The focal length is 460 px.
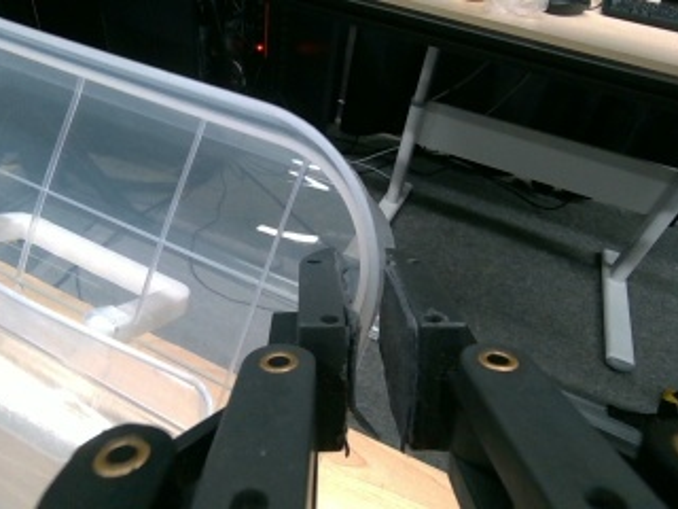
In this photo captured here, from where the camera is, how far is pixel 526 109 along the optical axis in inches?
59.59

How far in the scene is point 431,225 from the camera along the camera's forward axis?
157.7cm

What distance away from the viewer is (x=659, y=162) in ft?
4.56

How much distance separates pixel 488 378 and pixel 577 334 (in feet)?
4.62

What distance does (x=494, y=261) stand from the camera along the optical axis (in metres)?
1.48

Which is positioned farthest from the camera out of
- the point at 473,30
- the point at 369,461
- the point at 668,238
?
the point at 668,238

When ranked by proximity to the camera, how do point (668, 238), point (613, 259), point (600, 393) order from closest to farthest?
point (600, 393) → point (613, 259) → point (668, 238)

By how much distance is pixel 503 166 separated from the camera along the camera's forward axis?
1.42 meters

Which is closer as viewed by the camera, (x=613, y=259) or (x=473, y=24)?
(x=473, y=24)

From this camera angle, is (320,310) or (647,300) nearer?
(320,310)

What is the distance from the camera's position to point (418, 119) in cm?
141.0

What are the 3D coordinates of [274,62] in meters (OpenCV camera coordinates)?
(-0.248, -0.732, 1.745)

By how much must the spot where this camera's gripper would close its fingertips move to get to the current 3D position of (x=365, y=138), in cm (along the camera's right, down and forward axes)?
(10.3, -48.3, 179.2)

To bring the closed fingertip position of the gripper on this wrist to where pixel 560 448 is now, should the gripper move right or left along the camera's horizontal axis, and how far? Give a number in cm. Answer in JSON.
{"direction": "right", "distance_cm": 2.1}

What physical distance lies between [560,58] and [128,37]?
3.786ft

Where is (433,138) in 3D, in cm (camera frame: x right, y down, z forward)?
(29.3, -36.2, 145.3)

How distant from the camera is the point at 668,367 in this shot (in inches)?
49.51

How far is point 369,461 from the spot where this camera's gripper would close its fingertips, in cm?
22.9

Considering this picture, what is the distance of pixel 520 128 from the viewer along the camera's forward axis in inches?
52.89

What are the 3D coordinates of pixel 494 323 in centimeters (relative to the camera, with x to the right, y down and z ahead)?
(42.9, 19.0, 129.0)

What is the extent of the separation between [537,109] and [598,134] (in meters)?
0.21

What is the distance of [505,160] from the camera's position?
1406mm

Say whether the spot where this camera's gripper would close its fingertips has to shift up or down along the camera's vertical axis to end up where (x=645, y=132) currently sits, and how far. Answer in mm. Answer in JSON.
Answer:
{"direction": "up", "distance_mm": 383}

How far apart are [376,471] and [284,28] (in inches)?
66.00

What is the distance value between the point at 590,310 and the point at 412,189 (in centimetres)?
70.4

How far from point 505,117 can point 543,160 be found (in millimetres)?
270

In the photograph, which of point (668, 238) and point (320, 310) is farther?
point (668, 238)
